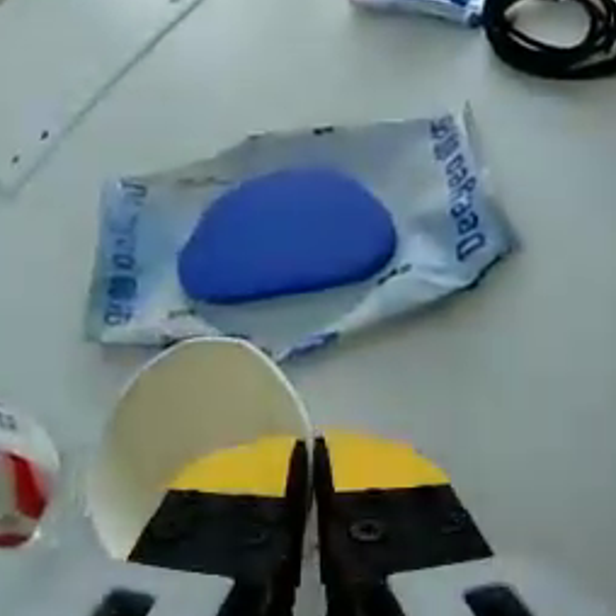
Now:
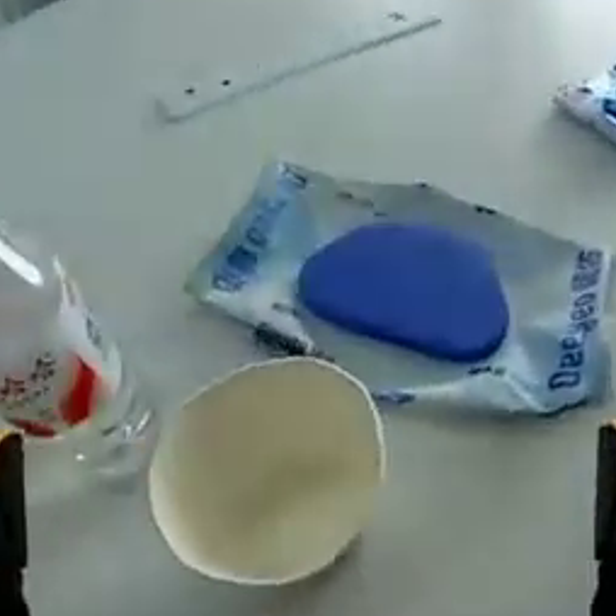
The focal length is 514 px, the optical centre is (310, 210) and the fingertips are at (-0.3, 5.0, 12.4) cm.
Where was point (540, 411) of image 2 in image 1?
[462, 286]
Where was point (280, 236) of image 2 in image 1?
[145, 249]
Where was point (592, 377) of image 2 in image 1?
[496, 229]
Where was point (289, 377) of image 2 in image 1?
[177, 373]
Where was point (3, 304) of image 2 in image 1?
out of view
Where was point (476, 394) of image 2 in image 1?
[392, 300]
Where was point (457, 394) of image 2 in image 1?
[374, 309]
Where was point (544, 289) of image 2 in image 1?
[411, 173]
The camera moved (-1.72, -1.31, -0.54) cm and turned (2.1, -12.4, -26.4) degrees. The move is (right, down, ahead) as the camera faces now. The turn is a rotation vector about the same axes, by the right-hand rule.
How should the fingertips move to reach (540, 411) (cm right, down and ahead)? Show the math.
Match in image 1: (462, 286)
Lens distortion: too large to triangulate
Depth ≈ 19.4 cm
Right of the camera ≈ 10.0 cm
Down from the camera ≈ 8.7 cm
Offset = (right, down, depth) − fingertips = (10.0, 8.7, 19.4) − (-0.3, 5.0, 12.4) = (10.3, 3.7, 7.0) cm
Would the fingertips close on that exact spot? no
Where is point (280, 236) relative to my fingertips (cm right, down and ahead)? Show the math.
Match in image 1: (145, 249)
Lens distortion: too large to triangulate
Depth ≈ 29.0 cm
Right of the camera = (x − centre x) × depth ÷ focal length = (280 − 310) × 29.0 ÷ 514 = -1.7 cm
Down from the camera = (y − centre y) × depth ÷ focal length = (236 − 210) × 29.0 ÷ 514 = 1.5 cm
Offset = (right, down, depth) − fingertips = (-1.7, 1.5, 29.0) − (-0.3, 5.0, 12.4) = (-1.4, -3.5, 16.6) cm
Would the fingertips close on that exact spot? no
